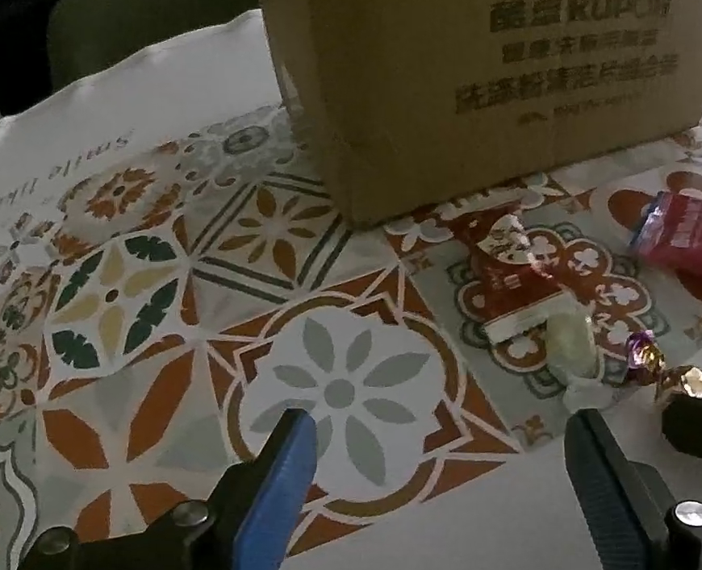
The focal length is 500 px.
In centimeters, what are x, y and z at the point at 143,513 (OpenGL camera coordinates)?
(-7.6, -7.8, -15.1)

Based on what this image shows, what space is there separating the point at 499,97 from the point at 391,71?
0.051m

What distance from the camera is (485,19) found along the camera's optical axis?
0.162m

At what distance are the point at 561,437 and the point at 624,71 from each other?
0.570 feet

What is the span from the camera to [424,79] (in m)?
0.175

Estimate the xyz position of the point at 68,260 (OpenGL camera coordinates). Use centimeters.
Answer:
(-16.9, 1.5, -25.9)

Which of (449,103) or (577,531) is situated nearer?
(577,531)

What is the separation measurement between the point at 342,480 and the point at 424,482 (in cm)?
2.6

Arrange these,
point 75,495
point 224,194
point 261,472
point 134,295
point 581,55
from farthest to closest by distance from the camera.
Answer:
1. point 224,194
2. point 134,295
3. point 581,55
4. point 75,495
5. point 261,472

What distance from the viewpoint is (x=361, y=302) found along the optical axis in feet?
0.648

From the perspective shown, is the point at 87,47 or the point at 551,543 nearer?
the point at 551,543

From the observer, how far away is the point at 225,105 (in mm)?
353

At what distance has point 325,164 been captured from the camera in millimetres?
212

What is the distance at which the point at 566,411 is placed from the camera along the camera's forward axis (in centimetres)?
14.9

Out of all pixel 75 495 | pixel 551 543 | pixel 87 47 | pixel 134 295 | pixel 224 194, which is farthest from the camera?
pixel 87 47

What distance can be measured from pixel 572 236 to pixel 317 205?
122 mm

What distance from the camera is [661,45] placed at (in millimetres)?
188

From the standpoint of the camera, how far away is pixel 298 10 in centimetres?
15.4

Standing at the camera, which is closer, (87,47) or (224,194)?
(224,194)

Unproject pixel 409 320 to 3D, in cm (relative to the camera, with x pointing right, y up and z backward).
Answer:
(2.2, -1.3, -18.7)

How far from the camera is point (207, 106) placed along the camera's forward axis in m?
0.360

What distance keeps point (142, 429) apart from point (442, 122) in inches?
6.67

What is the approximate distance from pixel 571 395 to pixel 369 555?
8.4 cm
